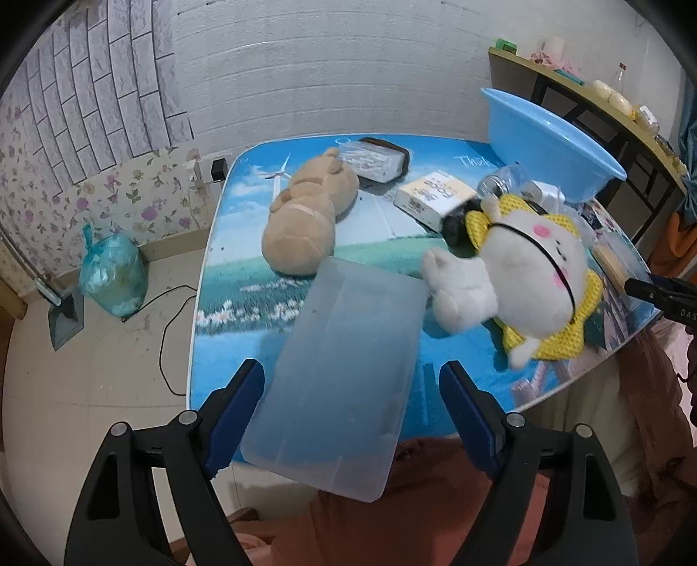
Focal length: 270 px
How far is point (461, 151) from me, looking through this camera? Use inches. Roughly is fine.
Point (461, 151) sits about 12 in away.
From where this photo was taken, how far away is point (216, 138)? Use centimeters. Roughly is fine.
Around 60 cm.
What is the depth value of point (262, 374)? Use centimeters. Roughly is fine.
Around 10 cm.
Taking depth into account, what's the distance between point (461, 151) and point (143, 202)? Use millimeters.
Around 930 mm, point to point.
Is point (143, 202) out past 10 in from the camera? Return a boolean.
true
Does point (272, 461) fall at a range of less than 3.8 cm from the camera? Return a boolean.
false
